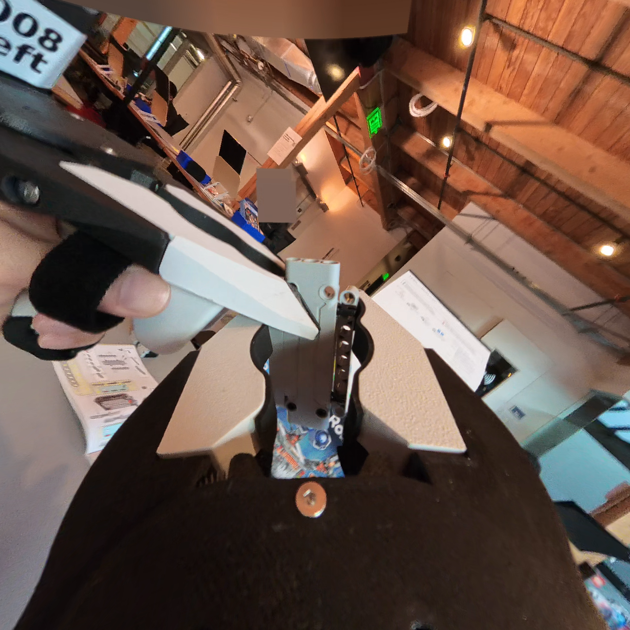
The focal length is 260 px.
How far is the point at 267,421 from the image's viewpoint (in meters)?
0.073

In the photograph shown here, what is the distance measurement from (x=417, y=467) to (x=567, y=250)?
464.9cm

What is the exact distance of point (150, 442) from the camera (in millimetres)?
64

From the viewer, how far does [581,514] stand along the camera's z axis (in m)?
1.175

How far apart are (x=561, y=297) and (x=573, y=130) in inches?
91.05

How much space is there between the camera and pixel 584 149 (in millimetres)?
2355

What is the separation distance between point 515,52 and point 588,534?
346.7 centimetres

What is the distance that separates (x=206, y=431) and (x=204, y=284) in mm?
49

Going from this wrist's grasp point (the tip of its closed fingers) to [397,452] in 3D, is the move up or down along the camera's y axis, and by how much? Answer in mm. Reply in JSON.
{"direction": "down", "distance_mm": 47}

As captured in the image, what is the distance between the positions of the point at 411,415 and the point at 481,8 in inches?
116.51

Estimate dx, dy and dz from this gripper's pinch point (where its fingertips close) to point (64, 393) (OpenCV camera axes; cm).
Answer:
(-32.8, 11.6, 19.5)

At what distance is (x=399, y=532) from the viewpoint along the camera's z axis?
4.6 centimetres

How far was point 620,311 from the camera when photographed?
3553 mm

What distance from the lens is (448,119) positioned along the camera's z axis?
134.63 inches

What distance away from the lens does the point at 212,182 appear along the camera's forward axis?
255.7 cm

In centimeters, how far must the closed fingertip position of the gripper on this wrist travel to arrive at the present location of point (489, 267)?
492.2

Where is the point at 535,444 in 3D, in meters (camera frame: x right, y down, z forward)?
(3.050, 1.785, 3.653)

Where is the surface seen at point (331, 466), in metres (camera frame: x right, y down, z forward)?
(0.024, 0.228, 0.398)

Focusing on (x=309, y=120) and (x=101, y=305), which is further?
(x=309, y=120)

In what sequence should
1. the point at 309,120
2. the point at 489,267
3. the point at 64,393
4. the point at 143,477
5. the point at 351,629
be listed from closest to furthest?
the point at 351,629 → the point at 143,477 → the point at 64,393 → the point at 309,120 → the point at 489,267

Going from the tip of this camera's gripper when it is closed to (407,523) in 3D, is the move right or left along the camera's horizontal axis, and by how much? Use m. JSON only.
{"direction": "right", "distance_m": 0.018}

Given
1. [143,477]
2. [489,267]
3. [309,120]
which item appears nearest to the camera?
[143,477]

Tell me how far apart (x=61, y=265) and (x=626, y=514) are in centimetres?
349.2

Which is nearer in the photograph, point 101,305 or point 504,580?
point 504,580

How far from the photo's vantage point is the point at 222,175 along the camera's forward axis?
2.429 metres

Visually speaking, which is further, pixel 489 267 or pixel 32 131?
pixel 489 267

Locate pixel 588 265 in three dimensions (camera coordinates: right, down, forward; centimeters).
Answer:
(337.6, -61.0, 326.6)
